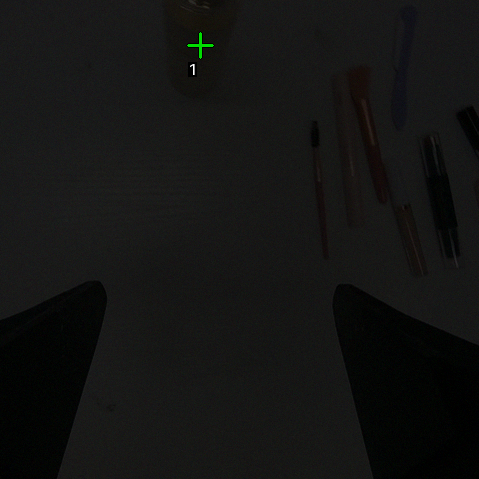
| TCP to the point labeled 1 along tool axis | 14.5 cm. |
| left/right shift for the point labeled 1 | Left 1.4 cm. |
